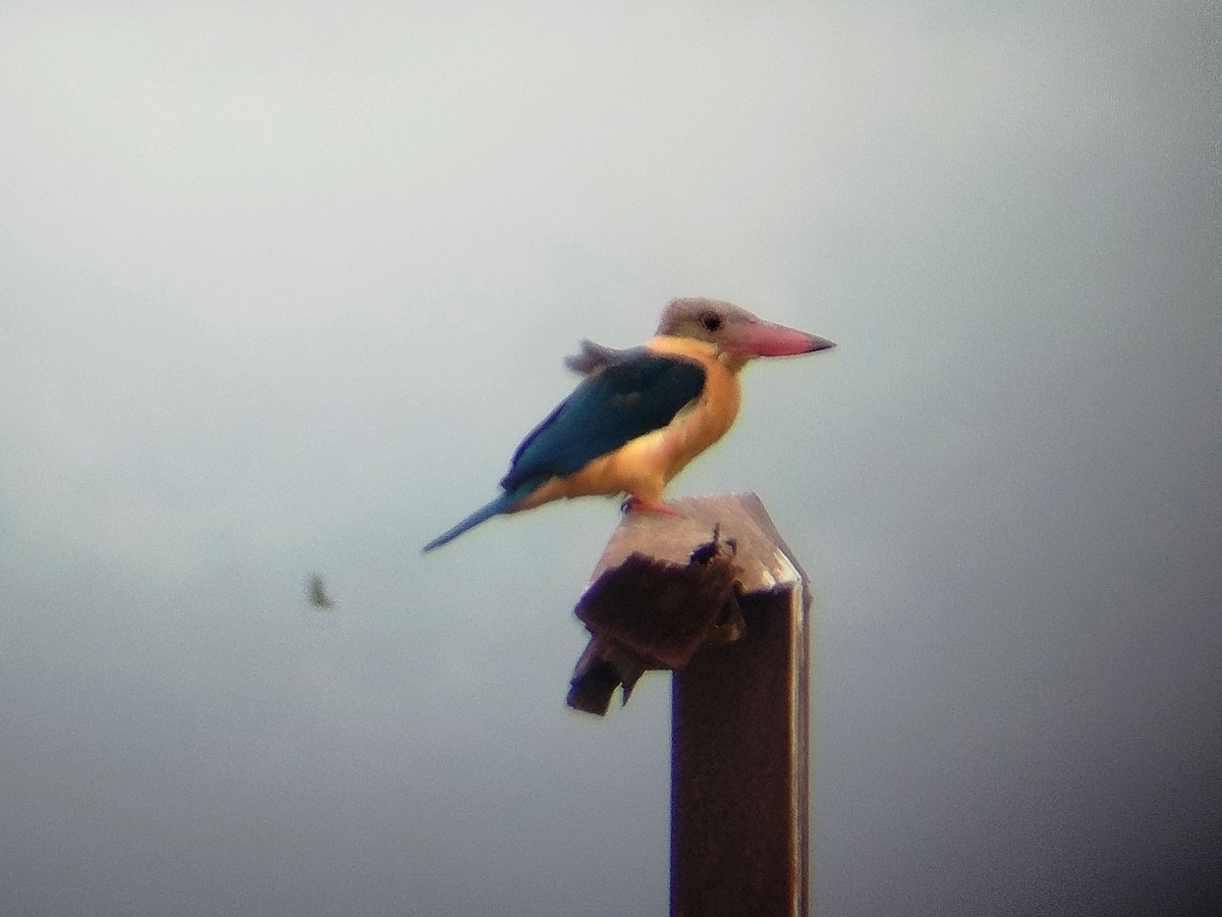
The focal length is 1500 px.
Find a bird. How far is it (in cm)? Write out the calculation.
Pixel: (641, 411)
Endpoints: (428, 550), (772, 323)
Apparent size = √((772 - 428)² + (550 - 323)²) = 412 px
Physical size ≈ 32.0 cm
Depth = focal length × physical size / apparent size = 1500 × 32.0 / 412 = 116.5 cm
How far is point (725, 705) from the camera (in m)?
0.809
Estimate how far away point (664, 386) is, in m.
1.154
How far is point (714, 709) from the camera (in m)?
0.810
